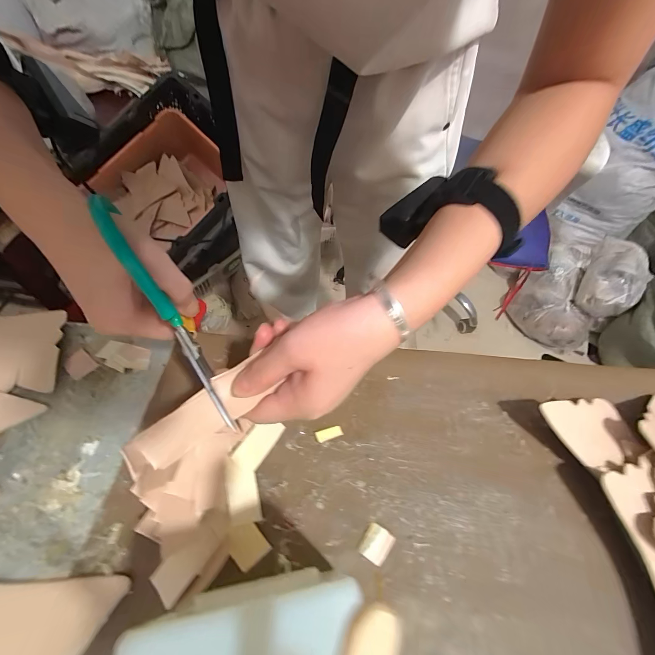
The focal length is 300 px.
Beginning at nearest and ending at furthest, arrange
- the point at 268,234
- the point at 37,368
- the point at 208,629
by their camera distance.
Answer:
1. the point at 208,629
2. the point at 37,368
3. the point at 268,234

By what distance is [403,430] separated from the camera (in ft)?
0.92

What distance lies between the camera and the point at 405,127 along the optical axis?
1.373 ft

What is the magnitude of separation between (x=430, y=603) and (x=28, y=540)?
0.29 metres

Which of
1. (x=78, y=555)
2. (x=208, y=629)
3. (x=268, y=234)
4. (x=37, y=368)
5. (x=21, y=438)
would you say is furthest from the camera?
(x=268, y=234)

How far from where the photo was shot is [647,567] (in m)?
0.22

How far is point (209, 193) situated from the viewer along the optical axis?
0.93 metres

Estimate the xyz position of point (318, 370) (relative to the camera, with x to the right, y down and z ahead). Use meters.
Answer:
(-0.006, 0.026, 0.184)

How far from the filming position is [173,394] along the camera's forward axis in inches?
11.30

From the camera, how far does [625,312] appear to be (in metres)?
1.13

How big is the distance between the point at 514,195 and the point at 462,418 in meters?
0.20

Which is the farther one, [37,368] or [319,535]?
[37,368]

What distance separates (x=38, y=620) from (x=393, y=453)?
267 mm

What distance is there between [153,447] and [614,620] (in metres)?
0.34

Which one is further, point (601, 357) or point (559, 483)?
point (601, 357)

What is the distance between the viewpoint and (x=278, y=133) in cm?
42.1

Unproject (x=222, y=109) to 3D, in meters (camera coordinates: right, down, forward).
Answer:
(-0.152, -0.316, 0.440)

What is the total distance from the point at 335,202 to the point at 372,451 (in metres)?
0.44

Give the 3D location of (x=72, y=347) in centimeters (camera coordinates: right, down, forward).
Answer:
(-25.7, 2.0, 30.7)

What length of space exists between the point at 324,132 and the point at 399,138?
11.8cm

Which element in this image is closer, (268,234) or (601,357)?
(268,234)

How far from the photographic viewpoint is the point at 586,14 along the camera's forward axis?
193mm

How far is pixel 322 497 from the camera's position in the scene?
0.25m
